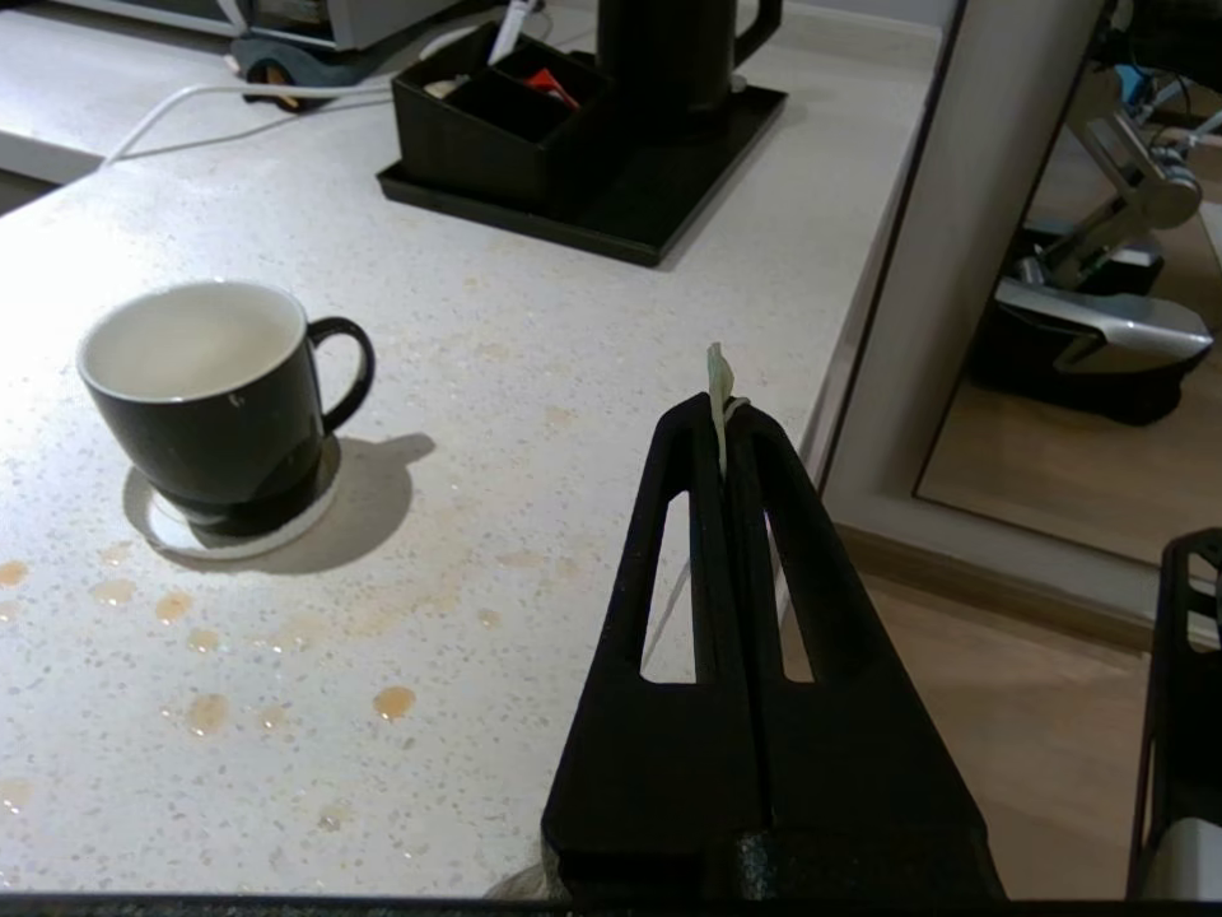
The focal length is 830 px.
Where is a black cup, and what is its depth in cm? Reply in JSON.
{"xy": [200, 406], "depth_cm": 32.9}
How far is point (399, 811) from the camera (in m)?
0.313
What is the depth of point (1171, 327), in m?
1.708
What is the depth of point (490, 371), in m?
0.504
